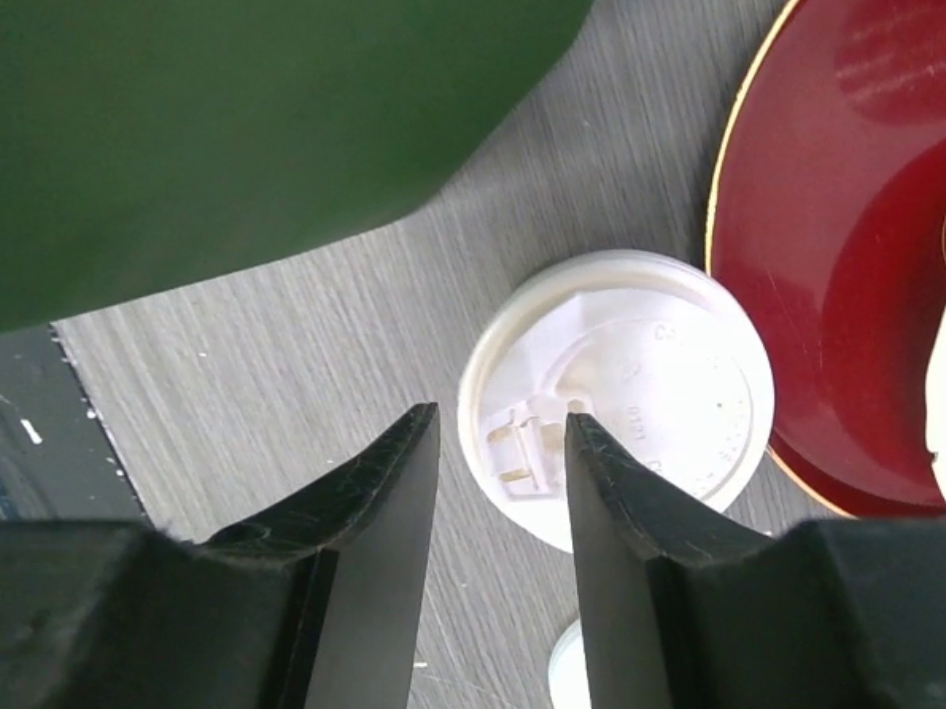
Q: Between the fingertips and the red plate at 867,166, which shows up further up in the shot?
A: In the shot, the red plate at 867,166 appears further up.
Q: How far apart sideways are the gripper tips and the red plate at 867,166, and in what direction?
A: The left/right gap between the gripper fingers and the red plate at 867,166 measures 15.6 cm right.
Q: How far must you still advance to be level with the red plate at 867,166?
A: Moving straight along its axis, the tool tip reaches the level of the red plate at 867,166 after 15.1 cm.
